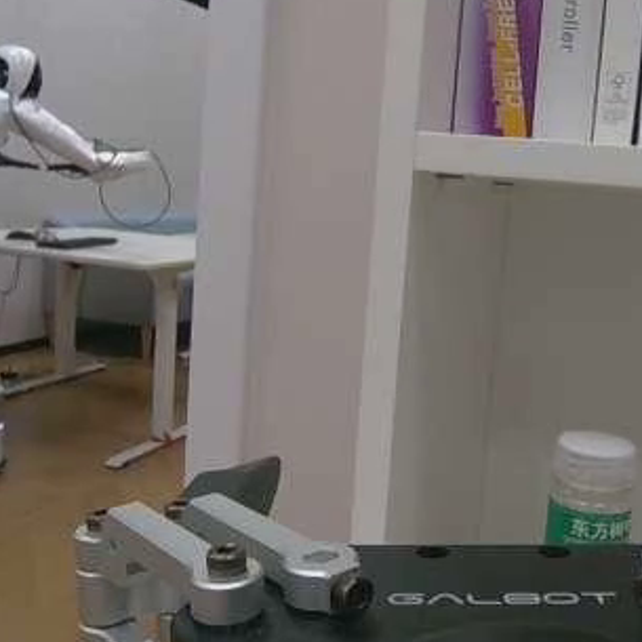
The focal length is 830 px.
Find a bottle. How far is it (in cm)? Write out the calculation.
Location: (594, 462)
Opposite edges: (552, 486), (631, 495)
Span in the image = √((631 - 552)² + (495 - 486)²) = 80 px
True span ≈ 3.8 cm
Distance from the camera = focal length × true span / span in the image = 830 × 3.8 / 80 = 39.4 cm
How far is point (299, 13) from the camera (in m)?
0.65
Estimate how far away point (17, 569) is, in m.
2.09
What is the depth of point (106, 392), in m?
3.64
